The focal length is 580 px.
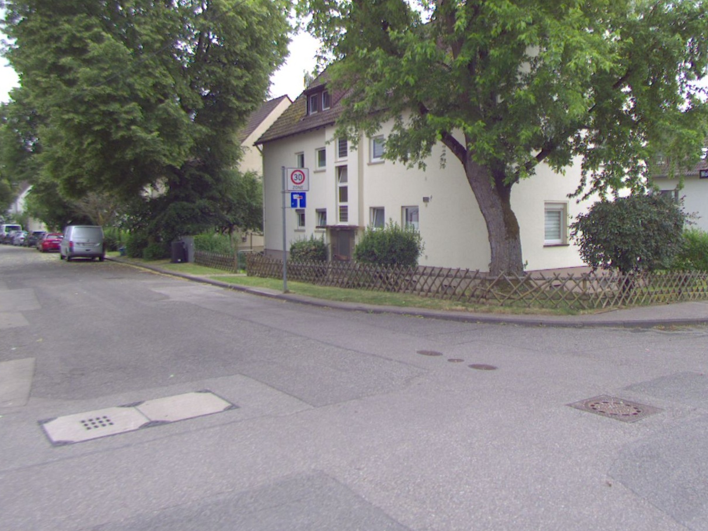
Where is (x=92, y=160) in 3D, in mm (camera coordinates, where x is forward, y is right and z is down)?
(27412, -11973, -4670)

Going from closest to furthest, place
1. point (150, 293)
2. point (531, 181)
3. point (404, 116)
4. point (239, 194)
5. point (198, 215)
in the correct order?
point (404, 116) → point (150, 293) → point (531, 181) → point (198, 215) → point (239, 194)

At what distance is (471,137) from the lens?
13633 mm

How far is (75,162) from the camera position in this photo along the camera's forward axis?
3025 cm

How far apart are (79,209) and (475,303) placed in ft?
152

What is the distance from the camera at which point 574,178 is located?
19.6 metres

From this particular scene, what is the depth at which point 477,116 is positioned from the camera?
1156 centimetres

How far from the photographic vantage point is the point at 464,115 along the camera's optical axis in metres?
12.2

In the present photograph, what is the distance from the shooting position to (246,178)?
36036 mm

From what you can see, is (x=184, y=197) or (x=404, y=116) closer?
(x=404, y=116)

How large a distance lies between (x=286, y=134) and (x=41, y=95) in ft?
36.7

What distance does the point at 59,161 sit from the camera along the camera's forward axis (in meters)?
31.6

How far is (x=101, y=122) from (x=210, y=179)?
302 inches

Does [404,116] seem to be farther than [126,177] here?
No

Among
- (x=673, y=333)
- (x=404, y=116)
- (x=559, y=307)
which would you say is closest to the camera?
(x=673, y=333)

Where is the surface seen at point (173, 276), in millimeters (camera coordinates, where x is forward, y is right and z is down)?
(20687, -6233, 336)

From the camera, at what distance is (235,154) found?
1414 inches

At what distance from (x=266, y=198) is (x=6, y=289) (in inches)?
667

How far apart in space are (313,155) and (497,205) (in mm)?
15470

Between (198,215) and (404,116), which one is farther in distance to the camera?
(198,215)

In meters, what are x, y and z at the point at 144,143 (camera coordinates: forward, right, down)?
(24.03, -8.48, -4.81)

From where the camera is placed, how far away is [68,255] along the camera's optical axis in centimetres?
3265

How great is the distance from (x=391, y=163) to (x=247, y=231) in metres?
20.7
